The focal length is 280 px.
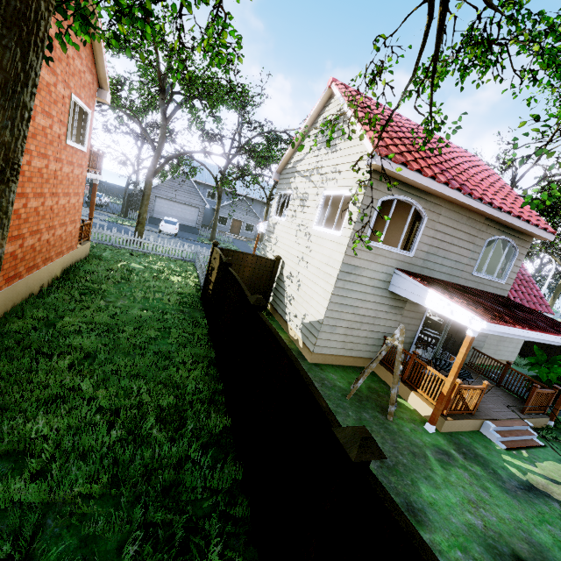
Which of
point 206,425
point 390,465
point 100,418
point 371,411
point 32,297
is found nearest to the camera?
point 100,418

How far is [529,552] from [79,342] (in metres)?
9.55

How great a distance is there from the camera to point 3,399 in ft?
15.1

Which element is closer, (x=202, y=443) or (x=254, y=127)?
(x=202, y=443)

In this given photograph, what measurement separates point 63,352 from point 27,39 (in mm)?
6508

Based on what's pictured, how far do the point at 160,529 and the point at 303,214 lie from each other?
1008cm

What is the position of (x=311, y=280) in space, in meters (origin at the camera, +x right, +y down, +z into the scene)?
(1.09, -0.02, 9.79)

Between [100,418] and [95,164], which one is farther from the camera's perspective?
[95,164]

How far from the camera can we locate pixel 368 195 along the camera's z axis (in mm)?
7961

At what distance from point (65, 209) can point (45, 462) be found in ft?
27.3

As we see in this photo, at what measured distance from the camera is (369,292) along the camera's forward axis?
353 inches

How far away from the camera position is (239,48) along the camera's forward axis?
6.69 metres

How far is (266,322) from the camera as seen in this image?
15.3ft

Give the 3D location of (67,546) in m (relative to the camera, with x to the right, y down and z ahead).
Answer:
(-2.35, 2.94, 3.10)

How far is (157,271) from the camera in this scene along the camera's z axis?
13.9 m

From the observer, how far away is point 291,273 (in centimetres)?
1142

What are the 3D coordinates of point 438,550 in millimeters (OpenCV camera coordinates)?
(2375, 4060, 4211)

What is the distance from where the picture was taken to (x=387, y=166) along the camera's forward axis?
7.37 meters

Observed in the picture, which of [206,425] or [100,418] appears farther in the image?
[206,425]

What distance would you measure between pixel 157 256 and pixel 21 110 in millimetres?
17286

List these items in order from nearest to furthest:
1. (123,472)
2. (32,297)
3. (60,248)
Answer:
(123,472)
(32,297)
(60,248)

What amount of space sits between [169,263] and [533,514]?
16.5 m

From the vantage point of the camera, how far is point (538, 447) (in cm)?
786
